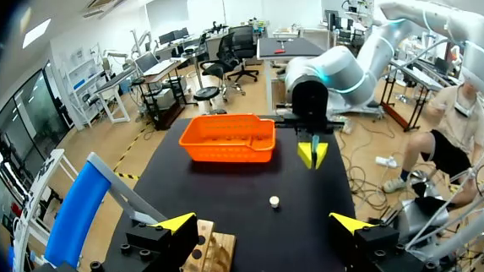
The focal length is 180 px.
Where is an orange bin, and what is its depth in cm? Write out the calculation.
Position in the image: (231, 138)
Opposite edges: (181, 138), (274, 138)
Size in pixels = 274 - 181 = 93 px
Actual size ~ 32.0 cm
Depth = focal length * actual size / size in pixels = 180 * 32.0 / 93 = 61.9 cm
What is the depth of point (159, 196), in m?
0.48
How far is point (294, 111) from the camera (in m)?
0.34
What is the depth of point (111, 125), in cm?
241.6
